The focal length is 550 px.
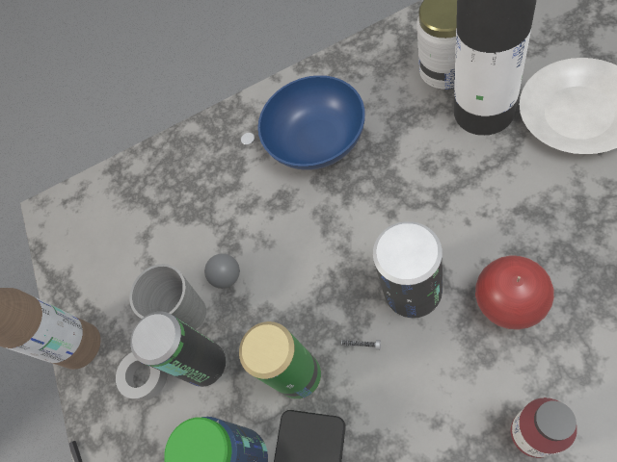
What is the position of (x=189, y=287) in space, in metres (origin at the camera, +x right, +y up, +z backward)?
(-0.134, -0.064, -0.625)

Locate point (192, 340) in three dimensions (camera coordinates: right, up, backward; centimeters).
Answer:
(-11.8, -11.1, -56.1)

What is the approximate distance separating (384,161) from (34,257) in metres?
0.502

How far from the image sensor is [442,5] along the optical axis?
664mm

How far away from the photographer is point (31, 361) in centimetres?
150.8

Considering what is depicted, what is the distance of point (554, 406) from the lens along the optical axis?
45.1 centimetres

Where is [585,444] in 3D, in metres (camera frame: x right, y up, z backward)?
(0.269, -0.207, -0.537)

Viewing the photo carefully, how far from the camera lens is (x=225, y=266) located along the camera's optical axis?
2.164 feet

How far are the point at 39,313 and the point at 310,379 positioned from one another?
299 millimetres

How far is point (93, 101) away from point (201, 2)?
516 millimetres

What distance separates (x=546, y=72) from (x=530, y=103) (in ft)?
0.159

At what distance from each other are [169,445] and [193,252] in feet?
0.921

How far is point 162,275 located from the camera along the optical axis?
64.3 cm

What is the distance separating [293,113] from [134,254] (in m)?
0.290

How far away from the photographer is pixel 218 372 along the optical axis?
2.067 feet

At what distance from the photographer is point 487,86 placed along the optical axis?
0.618m

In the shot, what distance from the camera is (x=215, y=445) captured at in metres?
0.489

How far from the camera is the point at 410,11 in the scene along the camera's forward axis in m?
0.816
